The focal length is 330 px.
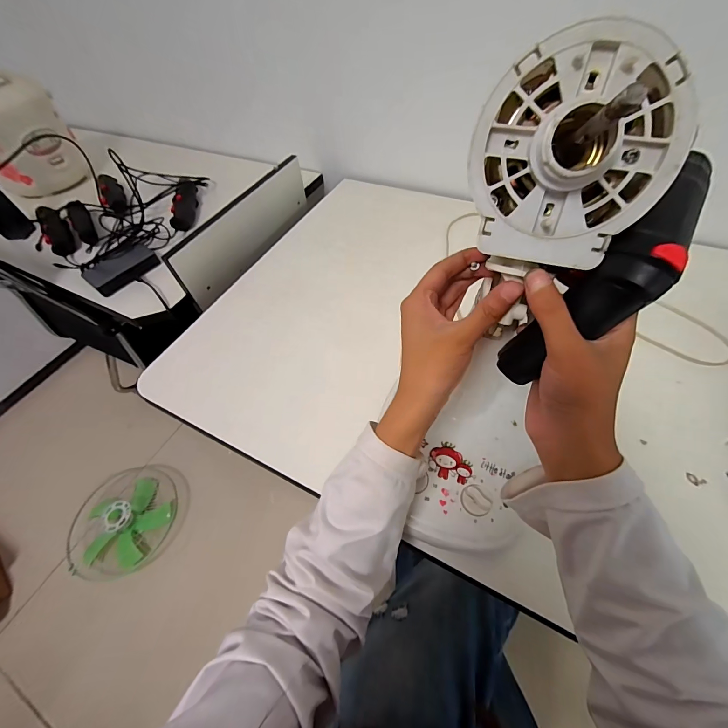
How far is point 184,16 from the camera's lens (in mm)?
1047

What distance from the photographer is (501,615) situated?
17.12 inches

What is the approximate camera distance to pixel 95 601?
0.978 metres

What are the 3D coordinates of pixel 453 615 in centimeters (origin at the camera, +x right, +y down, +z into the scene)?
(11.4, 31.9, 41.7)

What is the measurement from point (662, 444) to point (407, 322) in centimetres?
38.5

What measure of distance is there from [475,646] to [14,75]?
5.038 ft

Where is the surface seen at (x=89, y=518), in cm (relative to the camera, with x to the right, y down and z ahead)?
(-88.0, 49.6, 105.4)

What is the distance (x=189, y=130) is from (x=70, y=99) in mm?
353

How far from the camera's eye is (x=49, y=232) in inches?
29.09

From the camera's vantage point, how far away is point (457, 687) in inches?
15.40

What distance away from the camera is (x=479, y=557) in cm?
33.4

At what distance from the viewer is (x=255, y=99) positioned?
1245 mm

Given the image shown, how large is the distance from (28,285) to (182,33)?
1020 mm

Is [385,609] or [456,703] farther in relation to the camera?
[385,609]

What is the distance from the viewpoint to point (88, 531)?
1.061m

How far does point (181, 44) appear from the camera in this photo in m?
1.080

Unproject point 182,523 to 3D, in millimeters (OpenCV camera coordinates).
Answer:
(-598, 526, 1084)

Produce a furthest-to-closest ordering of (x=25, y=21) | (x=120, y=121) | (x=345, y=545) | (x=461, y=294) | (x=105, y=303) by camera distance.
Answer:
(x=120, y=121) → (x=25, y=21) → (x=105, y=303) → (x=461, y=294) → (x=345, y=545)

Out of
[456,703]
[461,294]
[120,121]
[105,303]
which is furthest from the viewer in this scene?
[120,121]

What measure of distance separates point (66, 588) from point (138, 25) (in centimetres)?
169.4

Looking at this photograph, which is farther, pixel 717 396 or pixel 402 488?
pixel 717 396

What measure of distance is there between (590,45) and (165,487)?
4.414 feet

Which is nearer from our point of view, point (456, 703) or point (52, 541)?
point (456, 703)
